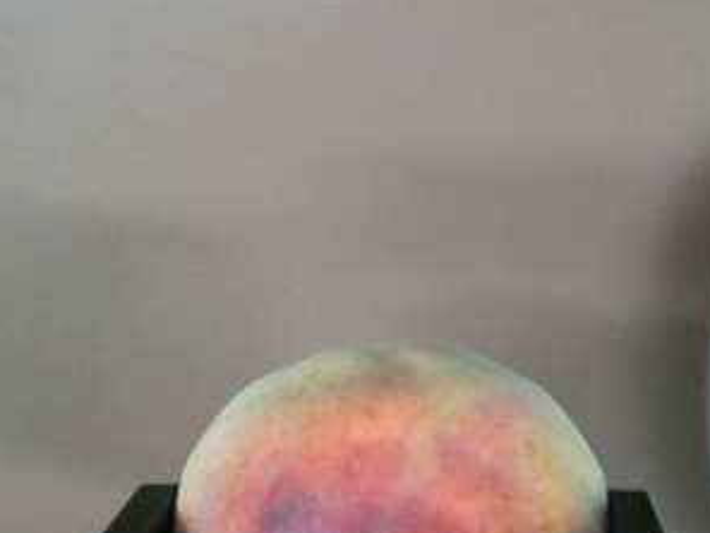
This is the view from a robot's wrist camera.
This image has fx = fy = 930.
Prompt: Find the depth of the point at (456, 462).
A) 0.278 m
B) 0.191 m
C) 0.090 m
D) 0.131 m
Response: D) 0.131 m

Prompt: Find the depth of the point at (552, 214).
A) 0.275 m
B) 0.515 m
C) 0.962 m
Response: A) 0.275 m

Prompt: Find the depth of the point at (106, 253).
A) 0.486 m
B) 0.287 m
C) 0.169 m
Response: B) 0.287 m

